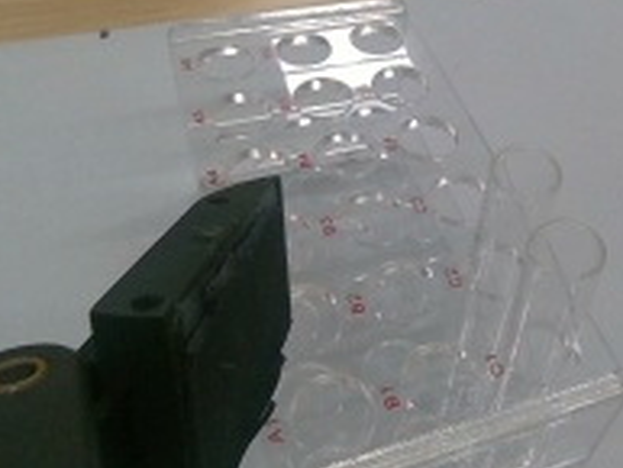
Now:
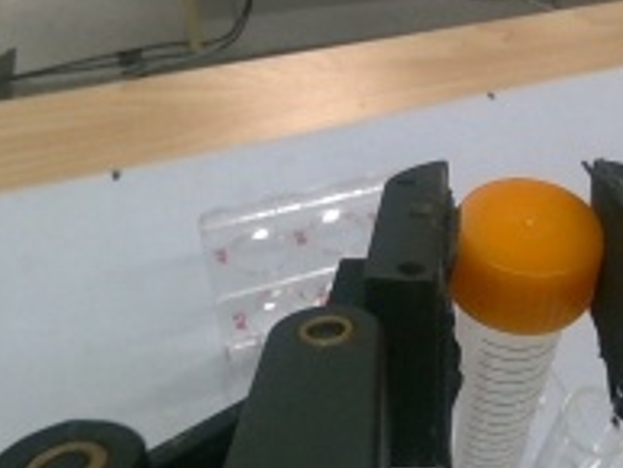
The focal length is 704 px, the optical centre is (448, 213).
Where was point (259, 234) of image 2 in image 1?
[228, 50]
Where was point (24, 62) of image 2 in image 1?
out of view
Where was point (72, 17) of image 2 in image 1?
out of view
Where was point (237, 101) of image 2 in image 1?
out of view
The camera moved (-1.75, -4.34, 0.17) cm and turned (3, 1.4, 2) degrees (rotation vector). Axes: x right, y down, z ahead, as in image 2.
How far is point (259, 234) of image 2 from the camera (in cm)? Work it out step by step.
Match in image 1: (228, 50)
Lens distortion: small
Corrected for the turn = (228, 50) rotated by (-3, -1.4, -2) degrees = (206, 95)
Parallax in y = 95 − 234 = -139 px
Pixels from centre = 95 − 213 = -118 px
Depth = (focal length × move down − pixels from centre × move ahead) ÷ parallax = (704 × (-4.34) − (-118) × 0.17) ÷ (-139) = (-3055.36 − (-20.06)) ÷ (-139) = -3035.3 ÷ (-139) = 21.8 cm
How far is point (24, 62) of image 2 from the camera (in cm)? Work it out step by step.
Match in image 1: out of view, so can't triangulate
Depth ≈ 148.8 cm
